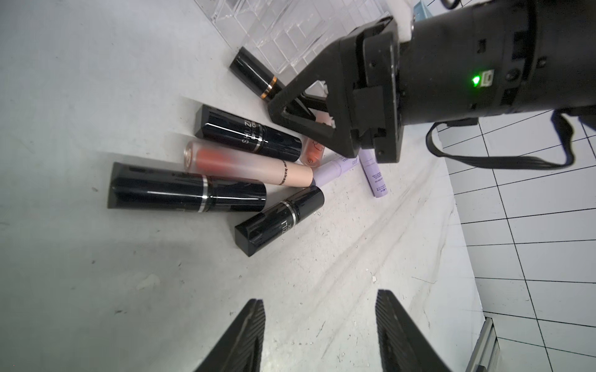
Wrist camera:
[request] If you pull the marble @ <127, 288> toward the centre of the photo, on which side of it are you, left or right?
A) left
B) right
[reply] B
[request] Suppose the camera were aimed squarely at the marble @ <127, 288>. Which way, left or right, should it pan to center the lavender tube @ <375, 180>?
A) right
B) left
[reply] A
[request] If y counts upward from the bottom of the image, does min(y of the marble @ <127, 288>, y of the lavender tube @ <375, 180>) equal the y of the marble @ <127, 288>?
A) no
B) yes
[reply] B
[request] In a camera coordinate system whose z axis points into the scene, would the lavender tube @ <375, 180> sit at a higher z than the marble @ <127, 288>?
A) no
B) yes
[reply] B
